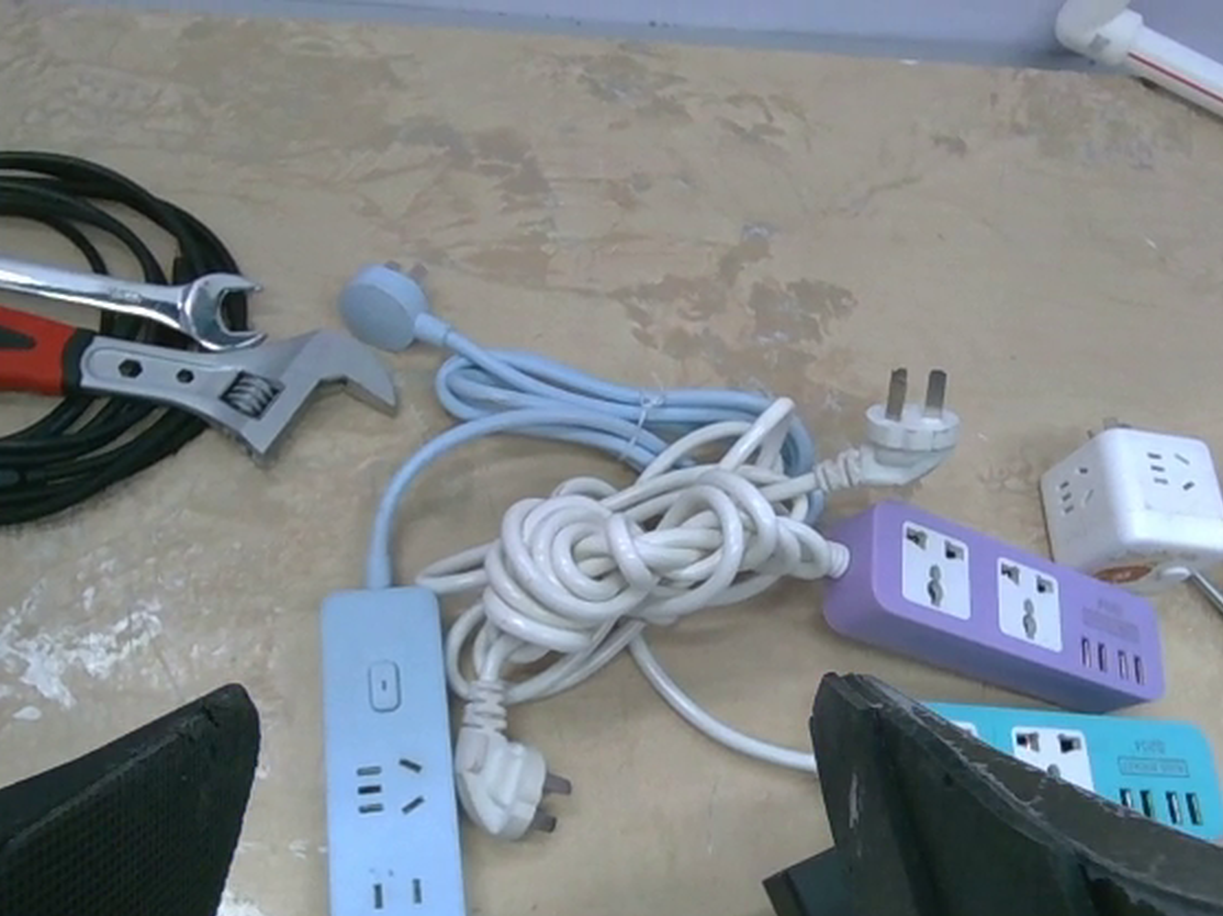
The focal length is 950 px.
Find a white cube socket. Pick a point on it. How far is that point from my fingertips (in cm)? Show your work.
Where the fingertips would meet: at (549, 690), depth ≈ 14.8 cm
White cube socket: at (1142, 495), depth ≈ 41.0 cm
Forward = object depth - fingertip depth = 41.0 - 14.8 = 26.2 cm
Right of the fingertips ≈ 24.5 cm
Down from the fingertips ≈ -4.2 cm
Straight-line distance = √(forward² + right² + down²) = √(26.2² + 24.5² + (-4.2)²) = 36.1 cm
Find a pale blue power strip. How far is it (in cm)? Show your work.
Pixel: (398, 879)
Opposite edges: (327, 825), (458, 819)
Apparent span = √((458 - 327)² + (825 - 819)²) = 131 px
Real span ≈ 4.4 cm
Depth = focal length × real span / apparent span = 950 × 4.4 / 131 = 31.9 cm
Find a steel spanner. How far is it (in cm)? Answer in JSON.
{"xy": [16, 271], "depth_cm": 37.8}
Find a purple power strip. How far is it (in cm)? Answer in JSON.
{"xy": [995, 602], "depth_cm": 38.1}
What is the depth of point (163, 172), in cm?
44.1
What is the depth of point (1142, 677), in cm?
40.3
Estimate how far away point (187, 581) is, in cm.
36.6
